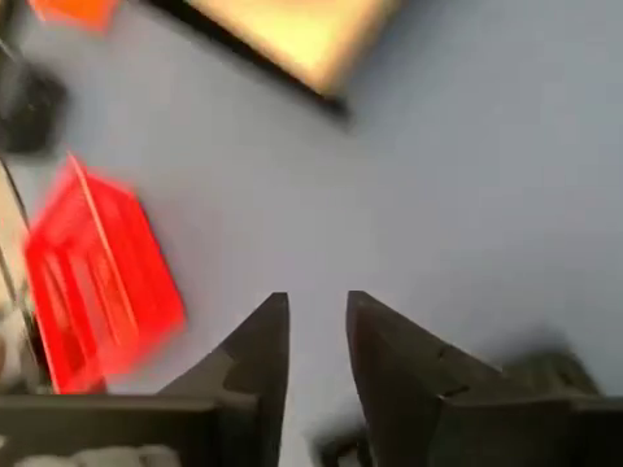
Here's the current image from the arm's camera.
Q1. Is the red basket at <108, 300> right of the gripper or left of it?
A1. Left

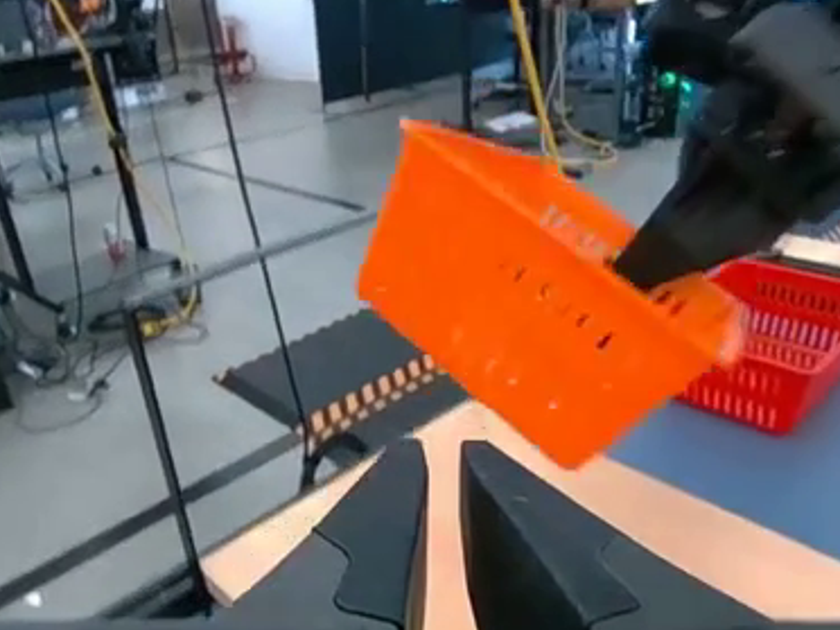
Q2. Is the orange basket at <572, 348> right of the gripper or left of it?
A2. Right

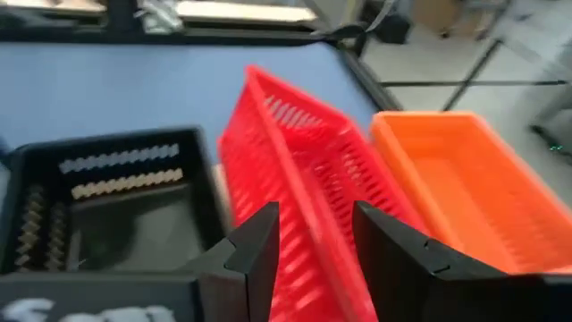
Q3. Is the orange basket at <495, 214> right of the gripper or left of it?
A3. Right

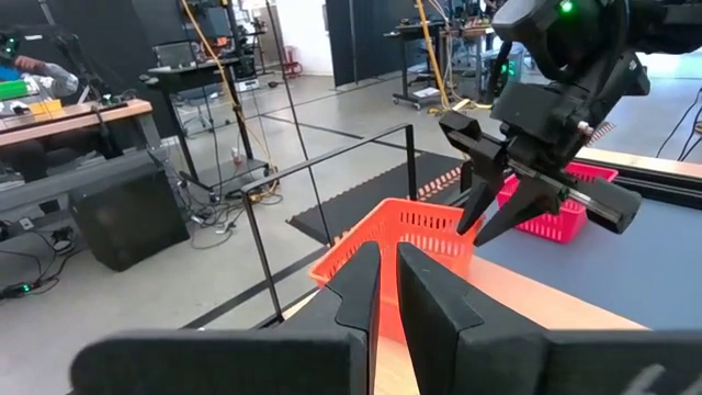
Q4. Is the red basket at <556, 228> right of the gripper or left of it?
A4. Right

